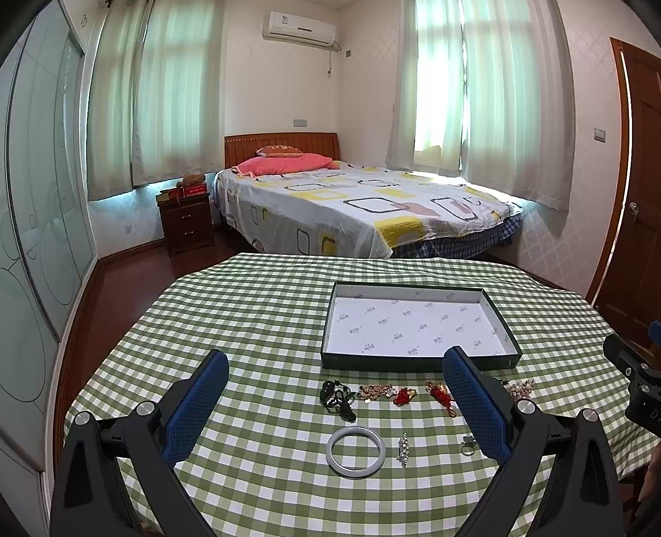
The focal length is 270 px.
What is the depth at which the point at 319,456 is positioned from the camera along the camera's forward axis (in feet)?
0.822

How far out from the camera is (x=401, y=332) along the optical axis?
0.452m

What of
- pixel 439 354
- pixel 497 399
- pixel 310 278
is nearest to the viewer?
pixel 497 399

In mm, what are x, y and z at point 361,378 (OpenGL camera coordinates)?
(44, -160, -363)

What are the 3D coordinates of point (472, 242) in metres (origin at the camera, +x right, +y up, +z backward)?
(0.707, 0.132, -1.184)

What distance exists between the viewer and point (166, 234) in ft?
6.270

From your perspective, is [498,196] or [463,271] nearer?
[463,271]

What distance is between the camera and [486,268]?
713 mm

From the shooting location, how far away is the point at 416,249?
905 millimetres

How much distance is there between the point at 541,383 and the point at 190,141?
2710mm

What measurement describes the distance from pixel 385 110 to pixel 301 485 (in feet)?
9.189

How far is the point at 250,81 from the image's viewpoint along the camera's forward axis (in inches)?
84.45

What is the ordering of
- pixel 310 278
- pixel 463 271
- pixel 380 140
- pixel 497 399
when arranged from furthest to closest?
1. pixel 380 140
2. pixel 463 271
3. pixel 310 278
4. pixel 497 399

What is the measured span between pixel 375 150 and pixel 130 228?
2546 mm

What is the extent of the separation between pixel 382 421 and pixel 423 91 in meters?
2.368

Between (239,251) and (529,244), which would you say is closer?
(529,244)

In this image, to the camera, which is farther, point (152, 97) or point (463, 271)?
point (152, 97)

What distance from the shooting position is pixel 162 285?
5.120ft

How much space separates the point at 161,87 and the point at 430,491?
2.817 metres

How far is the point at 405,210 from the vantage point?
98.4 cm

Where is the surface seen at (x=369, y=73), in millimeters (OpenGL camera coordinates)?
(396, 2090, -2253)

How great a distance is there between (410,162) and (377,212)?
1493 millimetres

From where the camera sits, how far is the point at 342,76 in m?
2.562
